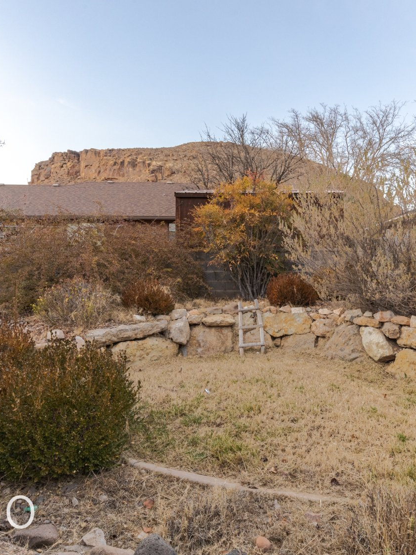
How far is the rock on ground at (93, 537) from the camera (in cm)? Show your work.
Opposite edges: (81, 540), (105, 540)
Actual size ≈ 13.0 cm
Size in pixels = 105 - 81 = 24 px
Focal length ≈ 440 px
Distance from the camera = focal length · actual size / size in pixels = 440 · 13.0 / 24 = 238.3 cm
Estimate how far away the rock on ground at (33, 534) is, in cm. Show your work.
Opposite edges: (14, 541), (58, 532)
Actual size ≈ 23.7 cm
Size in pixels = √((58 - 14)² + (541 - 532)²) = 45 px
Distance from the camera = focal length · actual size / size in pixels = 440 · 23.7 / 45 = 231.7 cm
